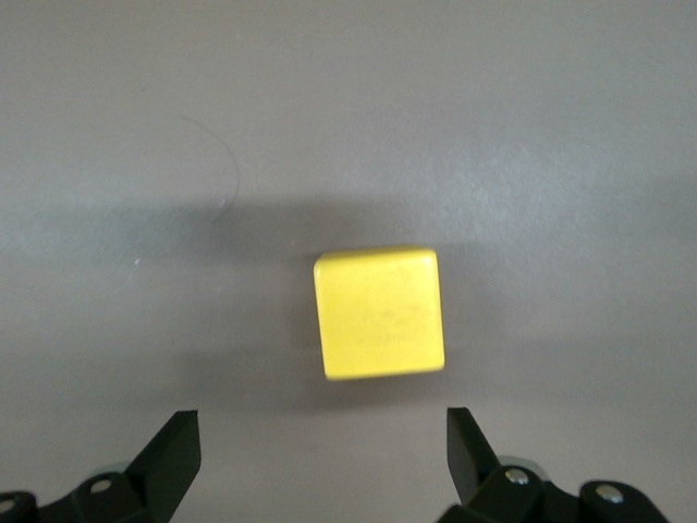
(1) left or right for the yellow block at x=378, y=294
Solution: The yellow block at x=378, y=294? right.
